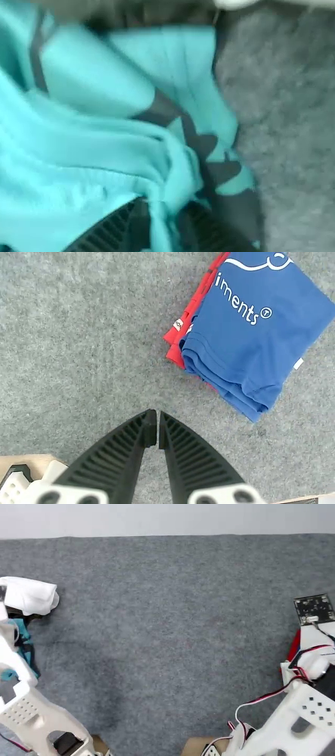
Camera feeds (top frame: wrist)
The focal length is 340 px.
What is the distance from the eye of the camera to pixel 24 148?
0.375 feet

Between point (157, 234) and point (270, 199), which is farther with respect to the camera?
point (270, 199)

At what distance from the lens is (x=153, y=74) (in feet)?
0.404

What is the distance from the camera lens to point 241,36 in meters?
0.139

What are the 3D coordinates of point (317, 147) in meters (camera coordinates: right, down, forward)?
(0.060, 0.009, 0.136)

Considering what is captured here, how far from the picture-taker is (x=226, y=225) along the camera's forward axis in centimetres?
11.1

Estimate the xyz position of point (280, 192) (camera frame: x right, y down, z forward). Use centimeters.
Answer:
(4.7, 2.8, 14.0)

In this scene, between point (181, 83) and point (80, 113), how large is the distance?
0.124 feet

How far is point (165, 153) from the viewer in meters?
0.117

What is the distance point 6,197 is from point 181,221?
2.35 inches

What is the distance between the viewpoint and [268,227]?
0.467 ft

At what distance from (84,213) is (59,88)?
0.146 feet

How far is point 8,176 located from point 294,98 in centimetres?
11.0

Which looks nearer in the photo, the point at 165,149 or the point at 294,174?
the point at 165,149

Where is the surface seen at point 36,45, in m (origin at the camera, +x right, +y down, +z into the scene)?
(-0.042, -0.025, 0.112)

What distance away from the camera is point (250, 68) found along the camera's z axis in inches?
5.48

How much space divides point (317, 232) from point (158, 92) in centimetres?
8.8

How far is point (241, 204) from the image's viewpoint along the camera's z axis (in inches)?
5.04

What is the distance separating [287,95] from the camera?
0.137 metres

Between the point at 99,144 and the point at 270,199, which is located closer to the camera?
the point at 99,144
